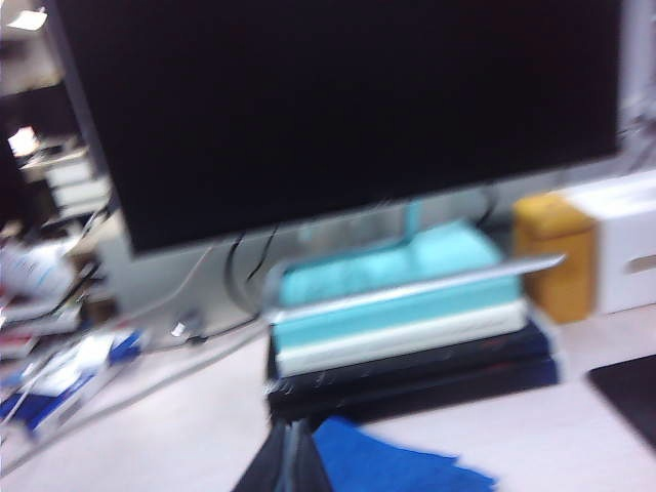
For a straight-on approach to the rag near 395,463, shift the end effector 0.057 m to the right and 0.285 m down.
